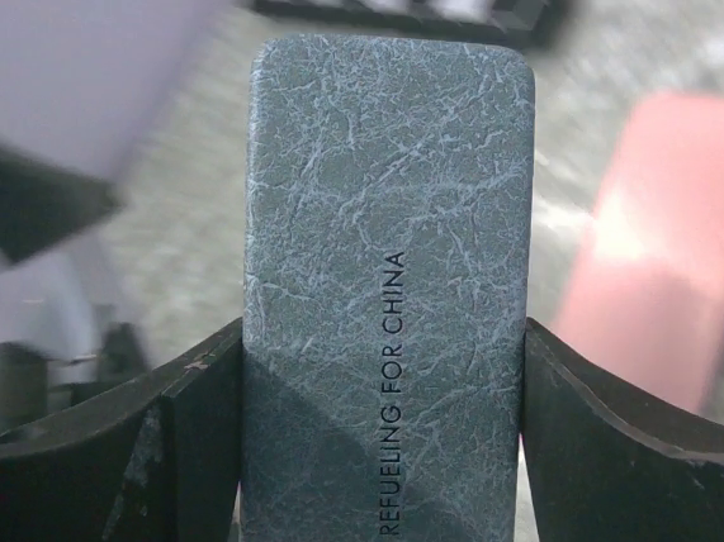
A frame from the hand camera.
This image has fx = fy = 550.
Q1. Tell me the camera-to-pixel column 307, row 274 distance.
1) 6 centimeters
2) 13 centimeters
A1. 2)

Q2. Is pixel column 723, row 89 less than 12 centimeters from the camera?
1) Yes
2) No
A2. 2)

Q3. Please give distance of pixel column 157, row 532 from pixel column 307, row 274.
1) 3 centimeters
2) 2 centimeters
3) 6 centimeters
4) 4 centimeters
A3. 3)

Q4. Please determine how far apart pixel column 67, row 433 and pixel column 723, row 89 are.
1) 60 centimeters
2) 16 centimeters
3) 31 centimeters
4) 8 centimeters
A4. 3)

